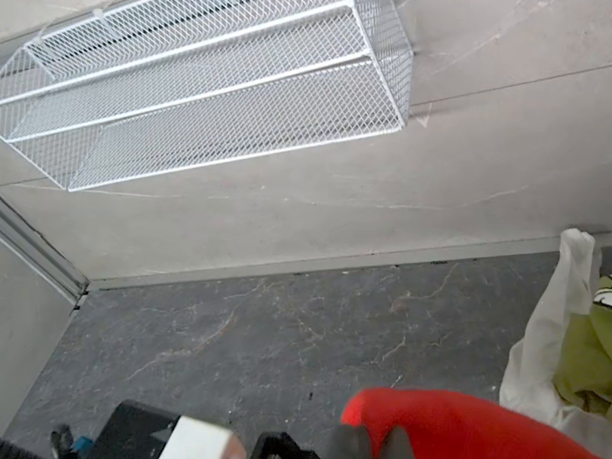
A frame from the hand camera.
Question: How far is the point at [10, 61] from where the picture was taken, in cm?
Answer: 58.8

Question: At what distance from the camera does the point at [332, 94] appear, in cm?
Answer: 50.3

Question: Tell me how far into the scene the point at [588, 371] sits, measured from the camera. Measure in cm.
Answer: 44.2

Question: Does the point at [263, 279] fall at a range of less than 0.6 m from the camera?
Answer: No

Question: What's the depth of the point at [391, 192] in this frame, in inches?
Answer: 26.4

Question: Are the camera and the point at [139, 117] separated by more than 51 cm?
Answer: Yes

